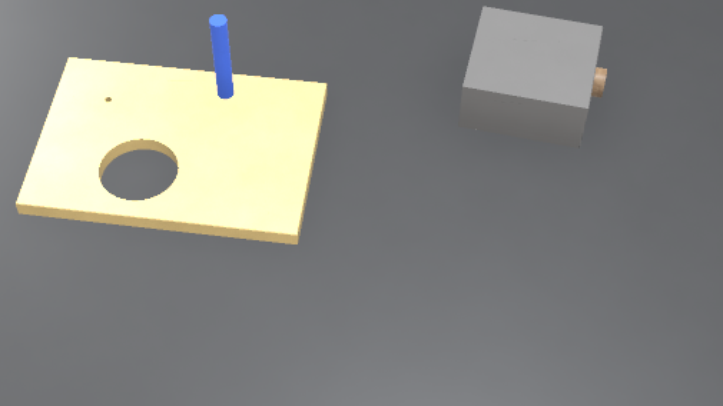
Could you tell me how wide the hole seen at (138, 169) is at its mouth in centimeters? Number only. 4.8
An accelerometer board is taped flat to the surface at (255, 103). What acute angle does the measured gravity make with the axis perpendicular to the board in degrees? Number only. 0
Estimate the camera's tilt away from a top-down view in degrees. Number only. 38
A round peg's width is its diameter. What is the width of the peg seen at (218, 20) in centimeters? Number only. 1.0
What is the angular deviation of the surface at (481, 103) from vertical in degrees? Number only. 0
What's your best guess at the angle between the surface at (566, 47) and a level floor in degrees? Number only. 0
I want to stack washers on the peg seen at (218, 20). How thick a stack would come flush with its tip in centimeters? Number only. 6.3
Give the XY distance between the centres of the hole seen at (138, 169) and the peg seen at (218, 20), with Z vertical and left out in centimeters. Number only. 7.9
